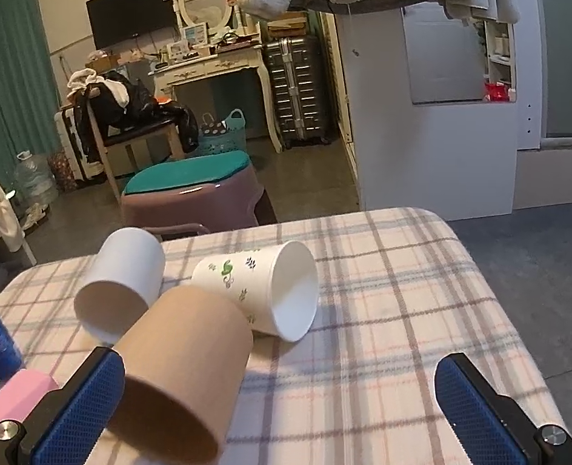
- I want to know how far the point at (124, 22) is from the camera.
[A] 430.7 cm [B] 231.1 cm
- [B] 231.1 cm
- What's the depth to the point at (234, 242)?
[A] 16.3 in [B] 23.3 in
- [A] 16.3 in
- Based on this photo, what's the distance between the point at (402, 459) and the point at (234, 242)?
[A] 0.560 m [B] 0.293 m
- [B] 0.293 m
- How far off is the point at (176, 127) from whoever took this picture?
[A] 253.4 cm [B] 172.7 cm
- [B] 172.7 cm
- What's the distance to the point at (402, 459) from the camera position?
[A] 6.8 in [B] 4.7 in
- [A] 6.8 in
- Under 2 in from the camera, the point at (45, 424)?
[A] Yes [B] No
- [B] No
